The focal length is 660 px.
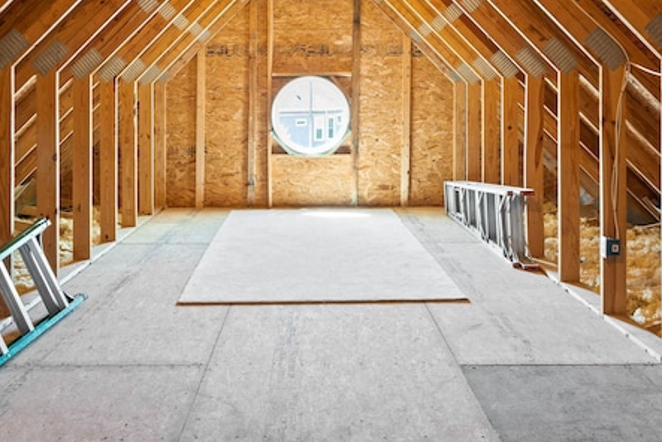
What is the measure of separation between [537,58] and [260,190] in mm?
4657

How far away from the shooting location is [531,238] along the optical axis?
16.5ft

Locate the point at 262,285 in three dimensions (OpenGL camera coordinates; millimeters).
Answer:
(-429, -402, -4118)

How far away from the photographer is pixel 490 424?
2.20m

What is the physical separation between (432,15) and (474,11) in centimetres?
148

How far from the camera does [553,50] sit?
13.3 feet

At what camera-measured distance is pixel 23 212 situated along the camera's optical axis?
7.32 metres

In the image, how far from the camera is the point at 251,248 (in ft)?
17.8

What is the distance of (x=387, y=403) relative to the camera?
2.37 meters

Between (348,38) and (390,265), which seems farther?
(348,38)

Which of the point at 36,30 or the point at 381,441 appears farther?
the point at 36,30

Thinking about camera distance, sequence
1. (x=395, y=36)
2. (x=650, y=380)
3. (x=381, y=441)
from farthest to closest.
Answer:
(x=395, y=36) > (x=650, y=380) > (x=381, y=441)

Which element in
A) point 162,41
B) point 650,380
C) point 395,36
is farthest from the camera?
point 395,36

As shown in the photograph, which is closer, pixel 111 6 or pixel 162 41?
pixel 111 6

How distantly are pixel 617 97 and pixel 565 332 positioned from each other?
123 cm

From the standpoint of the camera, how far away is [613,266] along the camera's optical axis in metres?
3.43

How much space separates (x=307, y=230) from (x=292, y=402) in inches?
162

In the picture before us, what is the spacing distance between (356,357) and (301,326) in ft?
1.70

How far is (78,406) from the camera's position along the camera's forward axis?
234 cm

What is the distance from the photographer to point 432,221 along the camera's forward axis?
707 centimetres

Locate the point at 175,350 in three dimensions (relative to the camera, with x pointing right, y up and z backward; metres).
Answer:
(-0.69, -0.57, -2.95)

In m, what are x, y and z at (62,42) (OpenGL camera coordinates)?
(-1.61, 1.07, -3.86)

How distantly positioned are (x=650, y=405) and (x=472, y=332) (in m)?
0.95
